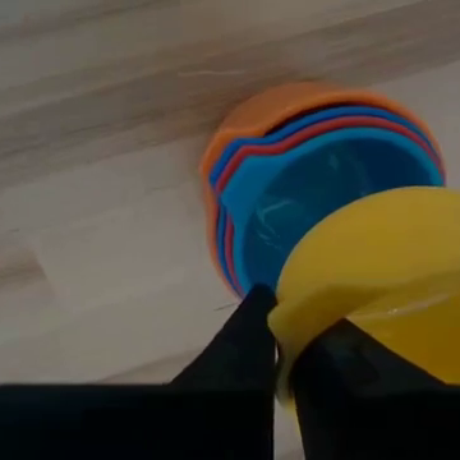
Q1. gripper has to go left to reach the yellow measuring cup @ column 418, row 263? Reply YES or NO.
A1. NO.

